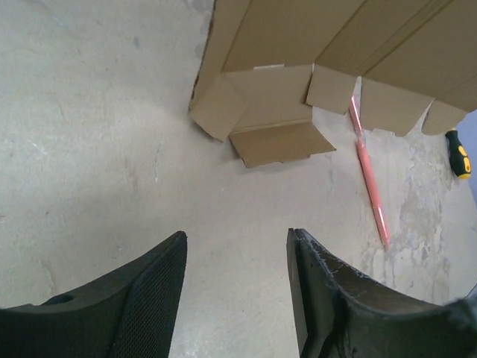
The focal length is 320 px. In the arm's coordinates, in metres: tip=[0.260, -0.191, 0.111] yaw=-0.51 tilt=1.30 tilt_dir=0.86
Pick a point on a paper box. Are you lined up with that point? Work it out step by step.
Paper box: at (440, 54)
Going straight down, the gripper lands at: (161, 260)
Offset right in the image ≈ 0.154 m
Offset up in the image ≈ 0.159 m
Image right, in the arm's axes = (cos(yaw), sin(yaw)) = (cos(-0.51), sin(-0.51)) = (0.873, -0.488)
Image up, in the arm's axes = (-sin(yaw), cos(yaw)) = (0.488, 0.873)
Move = offset right × image right + offset up × image up = 0.154 × (0.873, -0.488) + 0.159 × (0.488, 0.873) = (0.212, 0.064) m
Target = tip + move = (0.260, -0.191) + (0.212, 0.064) = (0.472, -0.127) m
Length of the move = √(0.212² + 0.064²) = 0.221 m
Lined up (within 0.02 m)? 0.221 ≥ 0.02, so no
